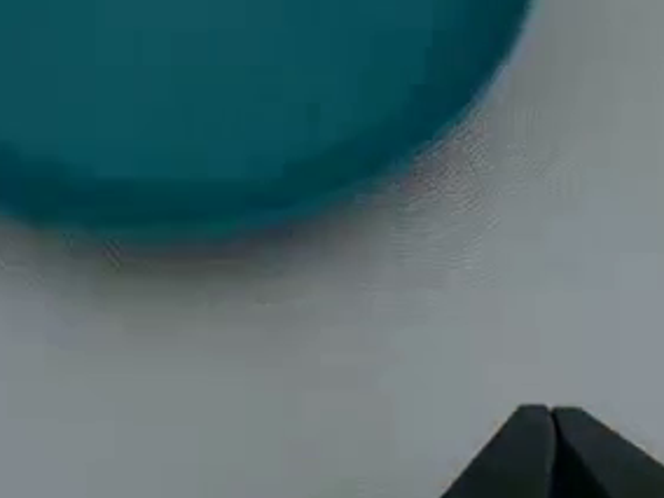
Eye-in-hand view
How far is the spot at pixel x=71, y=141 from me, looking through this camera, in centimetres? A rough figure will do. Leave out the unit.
20
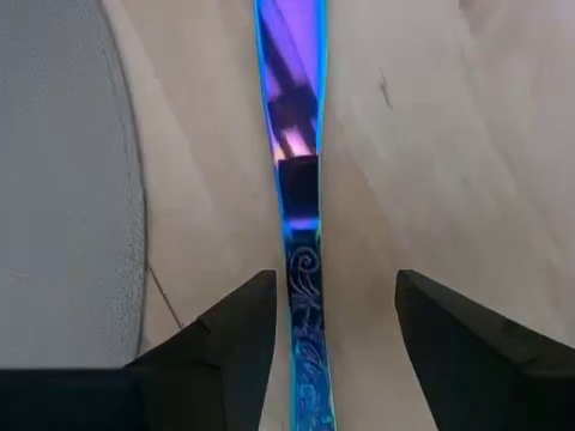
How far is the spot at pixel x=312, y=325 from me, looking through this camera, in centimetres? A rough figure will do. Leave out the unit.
11
